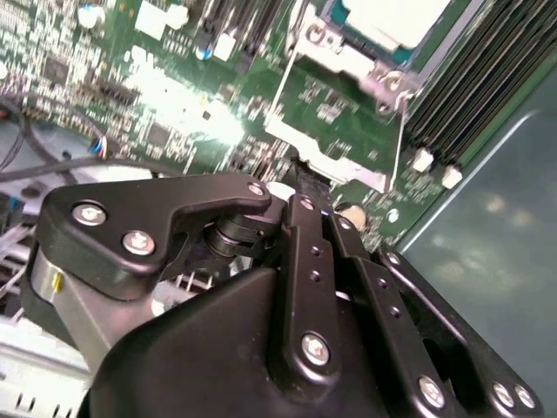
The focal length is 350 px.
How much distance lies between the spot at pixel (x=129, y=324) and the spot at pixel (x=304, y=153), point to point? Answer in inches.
~5.6 in
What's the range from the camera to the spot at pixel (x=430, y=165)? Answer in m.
~0.184 m
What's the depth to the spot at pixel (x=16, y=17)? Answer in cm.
~16.4 cm
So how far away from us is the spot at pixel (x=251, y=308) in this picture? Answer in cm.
~7.5 cm
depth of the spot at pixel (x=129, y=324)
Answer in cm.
~6.6 cm
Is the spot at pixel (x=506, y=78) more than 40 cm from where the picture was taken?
No
